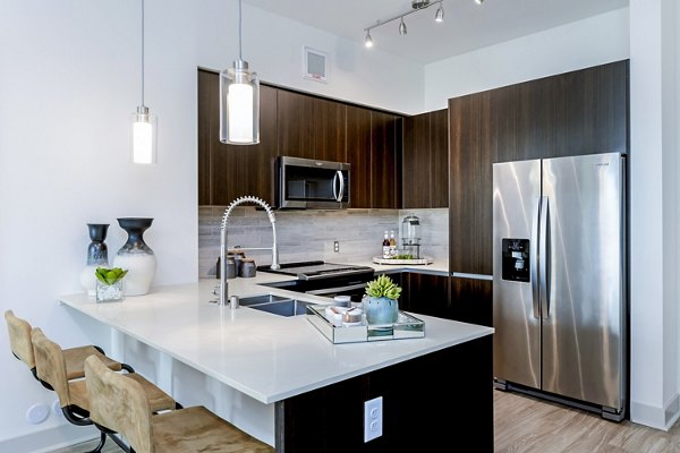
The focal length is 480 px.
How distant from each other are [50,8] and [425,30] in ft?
8.97

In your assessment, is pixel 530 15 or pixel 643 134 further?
pixel 530 15

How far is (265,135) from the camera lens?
3.60m

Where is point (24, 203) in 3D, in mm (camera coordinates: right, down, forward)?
(-1668, -123, 2541)

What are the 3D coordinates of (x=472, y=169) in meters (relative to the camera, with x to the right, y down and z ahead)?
(1.02, -0.44, 3.71)

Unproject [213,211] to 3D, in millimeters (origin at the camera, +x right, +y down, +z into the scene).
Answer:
(-957, -116, 3641)

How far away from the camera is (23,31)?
2.54 metres

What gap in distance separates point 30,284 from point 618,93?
11.8 feet

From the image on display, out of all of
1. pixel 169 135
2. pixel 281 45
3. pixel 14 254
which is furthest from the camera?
pixel 281 45

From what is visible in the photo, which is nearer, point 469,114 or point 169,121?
point 169,121

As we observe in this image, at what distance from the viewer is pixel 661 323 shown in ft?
9.37

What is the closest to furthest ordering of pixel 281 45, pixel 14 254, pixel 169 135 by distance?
1. pixel 14 254
2. pixel 169 135
3. pixel 281 45

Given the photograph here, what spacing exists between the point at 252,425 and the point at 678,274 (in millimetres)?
3010

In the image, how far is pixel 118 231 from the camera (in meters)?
2.86

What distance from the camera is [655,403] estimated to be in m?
2.88

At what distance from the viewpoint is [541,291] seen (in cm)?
322

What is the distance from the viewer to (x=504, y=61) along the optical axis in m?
4.32

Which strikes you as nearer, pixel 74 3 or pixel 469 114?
pixel 74 3

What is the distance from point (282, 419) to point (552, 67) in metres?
3.83

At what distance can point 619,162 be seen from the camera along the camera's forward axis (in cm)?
289

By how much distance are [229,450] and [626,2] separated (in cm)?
392

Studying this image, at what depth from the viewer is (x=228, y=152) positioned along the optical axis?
338 cm

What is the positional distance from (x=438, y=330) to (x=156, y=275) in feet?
6.38
